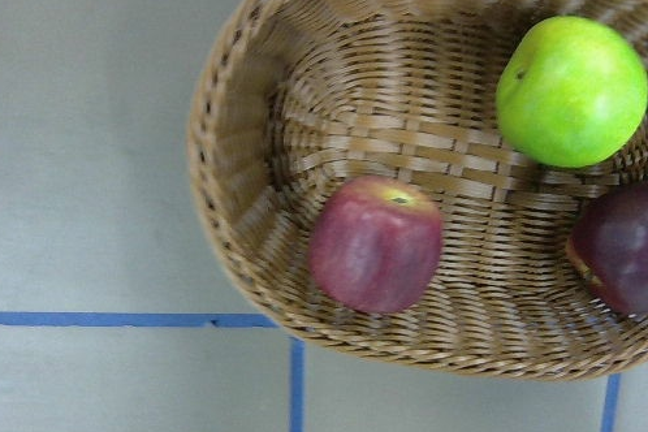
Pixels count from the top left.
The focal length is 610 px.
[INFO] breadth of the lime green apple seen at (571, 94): 8.1 centimetres
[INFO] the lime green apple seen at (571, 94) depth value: 33.1 centimetres
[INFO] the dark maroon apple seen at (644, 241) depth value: 36.1 centimetres
